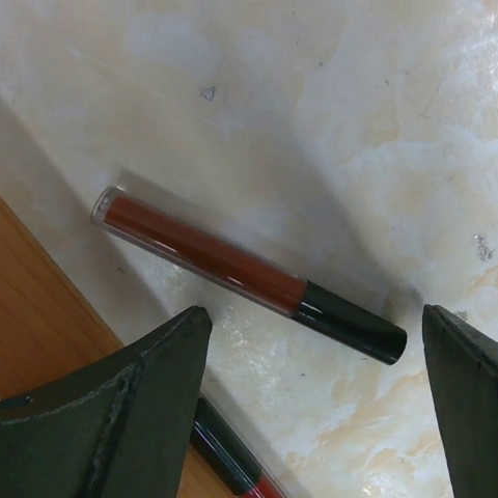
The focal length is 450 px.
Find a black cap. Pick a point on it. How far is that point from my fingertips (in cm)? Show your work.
Where the fingertips would meet: pixel (313, 307), depth: about 14.9 cm
Black cap: pixel (332, 315), depth: about 14.5 cm
Ahead = object depth - fingertip depth = 14.5 - 14.9 = -0.4 cm
Right of the fingertips: about 0.6 cm
Down from the fingertips: about 0.2 cm
Total distance = sqrt(ahead^2 + right^2 + down^2) = sqrt((-0.4)^2 + 0.6^2 + 0.2^2) = 0.7 cm
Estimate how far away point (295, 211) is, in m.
0.140
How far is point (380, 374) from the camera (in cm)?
16.4
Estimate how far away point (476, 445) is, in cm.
8.8
